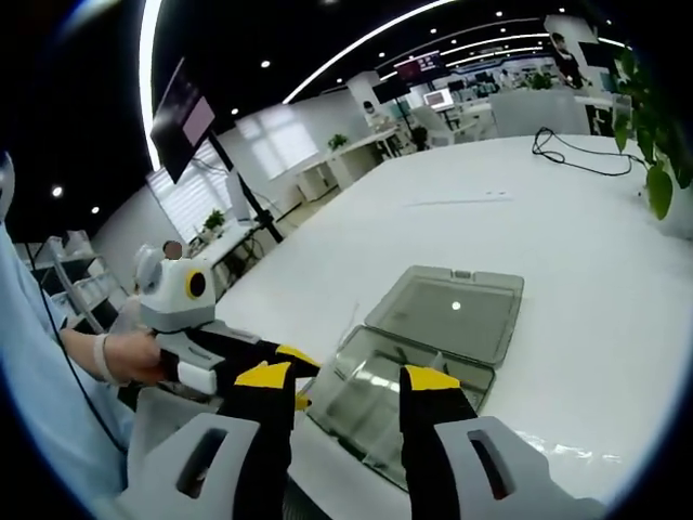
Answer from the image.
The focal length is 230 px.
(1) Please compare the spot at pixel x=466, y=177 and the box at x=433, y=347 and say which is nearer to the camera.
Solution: The box at x=433, y=347, by the look of it.
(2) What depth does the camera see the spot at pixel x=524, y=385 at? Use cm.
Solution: About 14.1 centimetres.
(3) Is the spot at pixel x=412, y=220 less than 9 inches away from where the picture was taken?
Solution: nope
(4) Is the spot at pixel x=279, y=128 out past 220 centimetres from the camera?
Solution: yep
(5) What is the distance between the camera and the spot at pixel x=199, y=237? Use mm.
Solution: Roughly 2986 millimetres.
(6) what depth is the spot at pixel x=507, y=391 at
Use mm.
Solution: It's roughly 148 millimetres from the lens.
